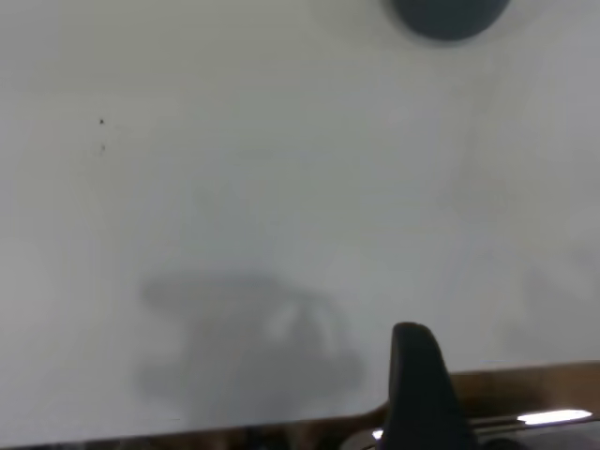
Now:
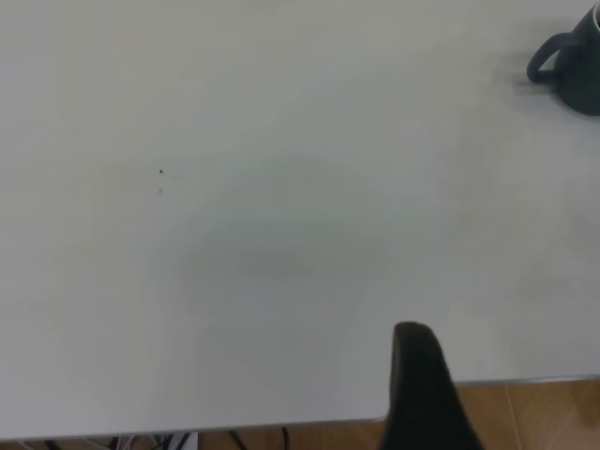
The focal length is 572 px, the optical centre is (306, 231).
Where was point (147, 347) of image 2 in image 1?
[106, 343]
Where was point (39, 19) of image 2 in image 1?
out of view
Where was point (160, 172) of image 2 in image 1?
[100, 121]
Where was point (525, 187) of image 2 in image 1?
[535, 138]
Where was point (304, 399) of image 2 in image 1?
[280, 396]
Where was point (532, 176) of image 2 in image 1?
[545, 125]
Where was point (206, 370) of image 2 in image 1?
[174, 368]
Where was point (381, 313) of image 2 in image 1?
[363, 298]
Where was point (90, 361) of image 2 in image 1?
[44, 361]
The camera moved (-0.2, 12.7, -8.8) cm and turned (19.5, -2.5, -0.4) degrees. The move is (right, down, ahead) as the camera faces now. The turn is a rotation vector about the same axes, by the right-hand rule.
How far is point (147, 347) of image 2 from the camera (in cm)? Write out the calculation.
Same point in image 1: (106, 343)
Lens distortion: small
Corrected for the turn = (106, 343) rotated by (-19.5, 2.5, 0.4) degrees = (107, 564)
Parallax in y = 564 − 347 = 217 px
Pixels from centre = 564 − 231 = 333 px
Depth = (focal length × move down − pixels from centre × move ahead) ÷ parallax = (572 × 12.7 − 333 × (-8.8)) ÷ 217 = (7264.4 − (-2930.4)) ÷ 217 = 10194.8 ÷ 217 = 47.0 cm
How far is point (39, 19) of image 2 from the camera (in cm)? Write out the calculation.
Same point in image 1: out of view, so can't triangulate
Estimated depth ≈ 62.7 cm
